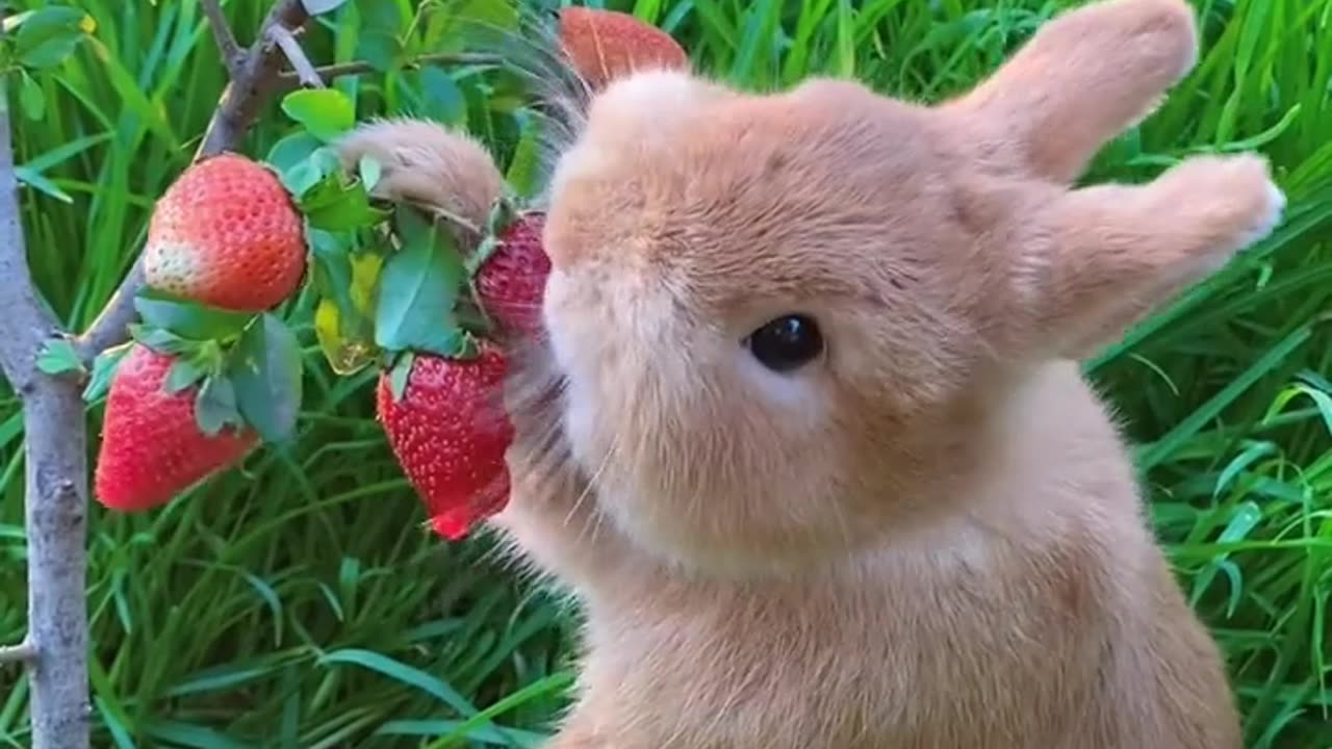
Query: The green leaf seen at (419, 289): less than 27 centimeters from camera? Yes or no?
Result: No.
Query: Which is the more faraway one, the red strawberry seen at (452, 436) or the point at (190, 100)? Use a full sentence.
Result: Measured from the camera, the farther of the red strawberry seen at (452, 436) and the point at (190, 100) is the point at (190, 100).
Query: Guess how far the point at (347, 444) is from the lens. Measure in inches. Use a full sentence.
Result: The distance from the camera to the point at (347, 444) is 32.3 inches.
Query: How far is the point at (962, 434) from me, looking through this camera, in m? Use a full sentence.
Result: The point at (962, 434) sits 0.625 meters from the camera.
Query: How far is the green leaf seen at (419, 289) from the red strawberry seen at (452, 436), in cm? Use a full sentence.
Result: A straight line from the green leaf seen at (419, 289) to the red strawberry seen at (452, 436) would be 3.9 centimeters long.
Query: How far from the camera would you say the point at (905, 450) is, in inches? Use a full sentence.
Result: Along the camera's viewing axis, the point at (905, 450) is 24.3 inches out.
